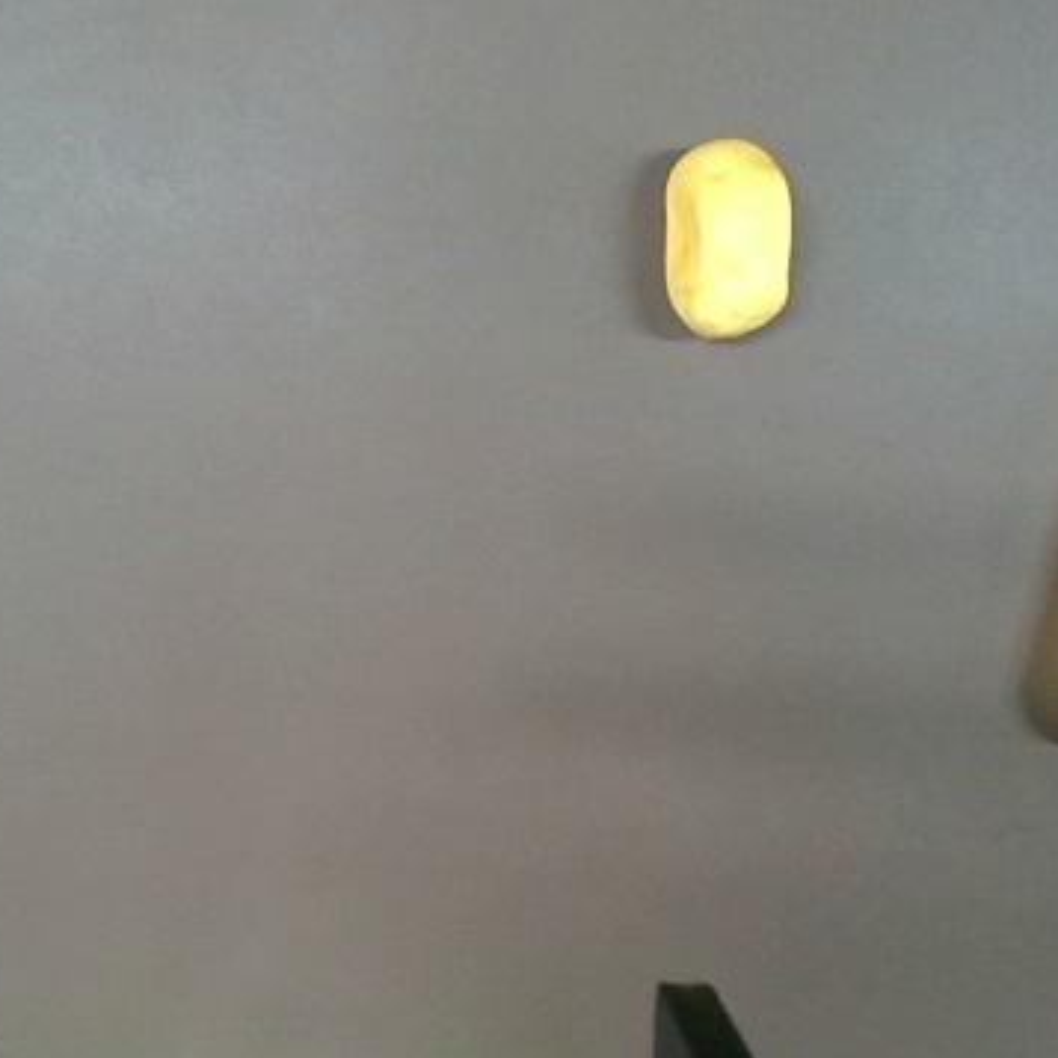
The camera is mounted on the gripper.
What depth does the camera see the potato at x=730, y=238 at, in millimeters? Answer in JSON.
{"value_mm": 536}
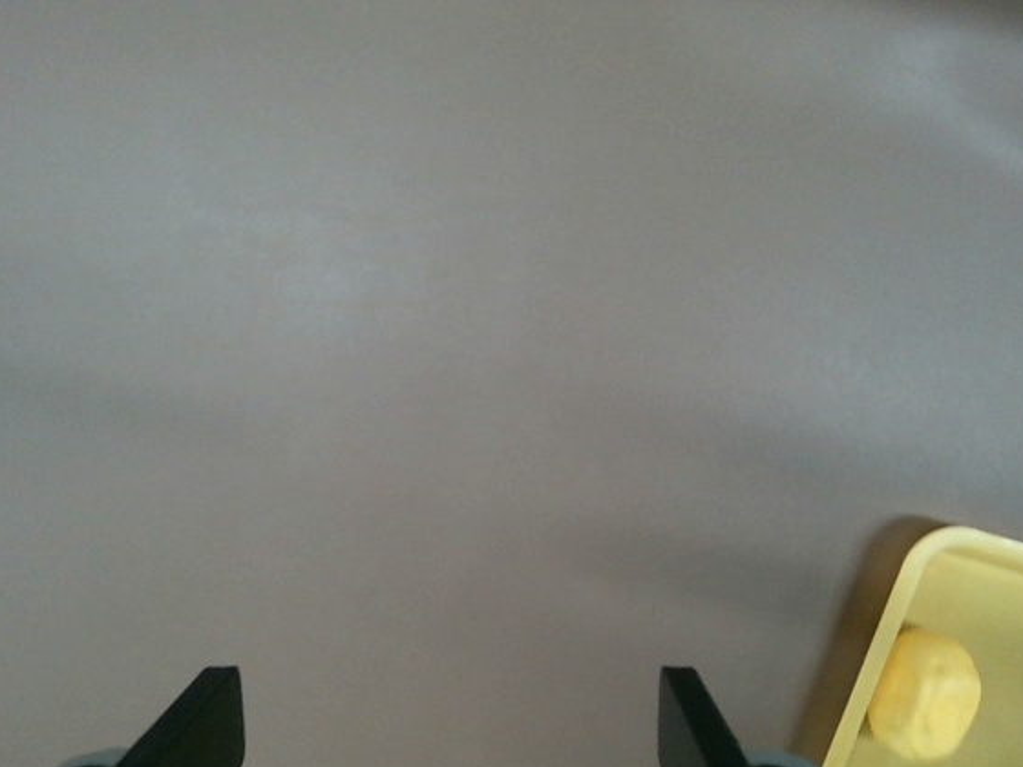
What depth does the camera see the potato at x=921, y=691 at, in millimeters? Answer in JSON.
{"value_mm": 478}
